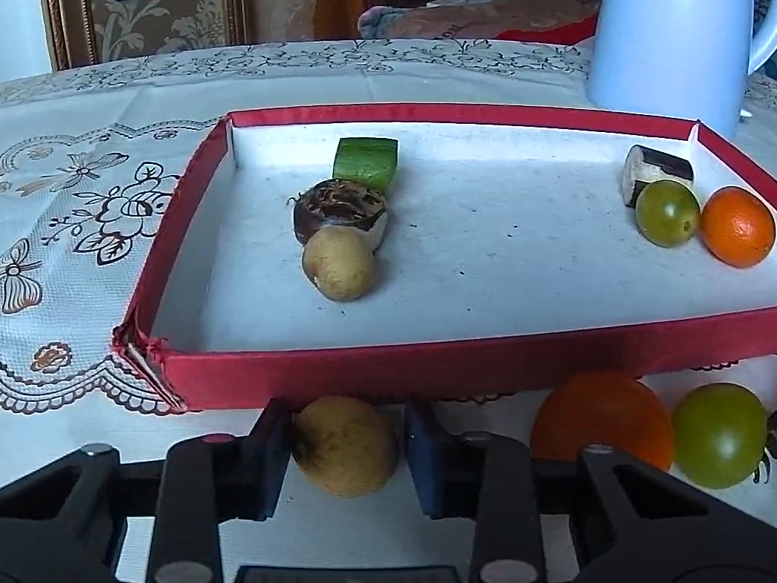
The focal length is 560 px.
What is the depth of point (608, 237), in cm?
25.8
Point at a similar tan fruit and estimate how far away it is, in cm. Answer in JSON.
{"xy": [339, 272], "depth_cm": 20.6}
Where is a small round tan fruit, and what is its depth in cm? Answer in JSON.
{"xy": [346, 455], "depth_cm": 13.6}
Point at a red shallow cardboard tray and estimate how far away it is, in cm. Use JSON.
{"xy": [502, 372], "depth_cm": 16.8}
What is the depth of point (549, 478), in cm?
9.5
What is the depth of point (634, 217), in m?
0.274
